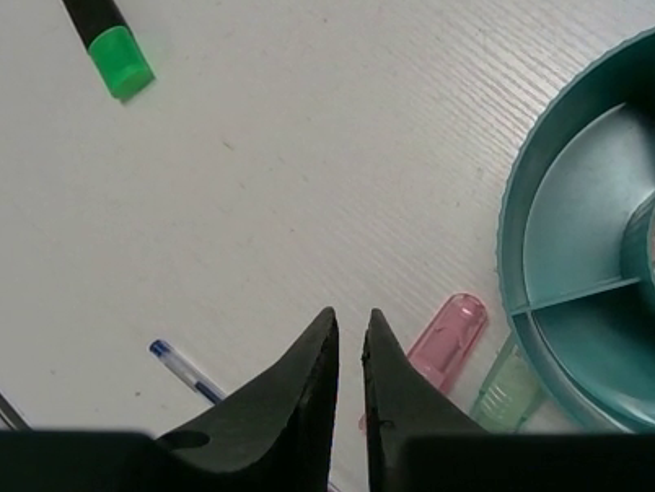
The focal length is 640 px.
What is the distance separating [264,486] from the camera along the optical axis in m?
0.07

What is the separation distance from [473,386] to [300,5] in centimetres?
21.6

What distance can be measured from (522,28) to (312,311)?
0.17 meters

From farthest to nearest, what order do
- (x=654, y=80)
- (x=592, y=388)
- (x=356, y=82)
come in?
(x=356, y=82) → (x=592, y=388) → (x=654, y=80)

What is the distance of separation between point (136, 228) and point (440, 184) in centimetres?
17.7

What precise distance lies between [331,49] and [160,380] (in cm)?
20.2

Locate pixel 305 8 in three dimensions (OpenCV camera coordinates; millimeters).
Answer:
(-11, -125, 340)

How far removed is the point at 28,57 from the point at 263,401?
1.264ft

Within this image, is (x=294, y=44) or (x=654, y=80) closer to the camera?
(x=654, y=80)

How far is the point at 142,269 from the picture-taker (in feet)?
1.21

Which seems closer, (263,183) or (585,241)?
(585,241)

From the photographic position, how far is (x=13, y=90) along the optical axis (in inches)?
16.16

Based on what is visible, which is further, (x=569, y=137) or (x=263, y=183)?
(x=263, y=183)

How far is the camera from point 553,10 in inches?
11.56

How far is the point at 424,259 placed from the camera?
31.0cm

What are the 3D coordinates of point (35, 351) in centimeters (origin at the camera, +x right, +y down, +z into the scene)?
(-17.4, 6.3, 39.4)

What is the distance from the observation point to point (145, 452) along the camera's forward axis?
41 mm

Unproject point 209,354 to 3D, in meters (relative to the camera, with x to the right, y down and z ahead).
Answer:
(-0.063, 0.059, 0.350)

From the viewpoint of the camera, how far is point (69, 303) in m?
0.39

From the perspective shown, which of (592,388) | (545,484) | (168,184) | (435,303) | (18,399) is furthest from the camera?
(18,399)

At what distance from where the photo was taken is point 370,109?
0.32m

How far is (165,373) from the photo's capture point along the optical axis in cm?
36.0

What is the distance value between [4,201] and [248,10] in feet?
0.64
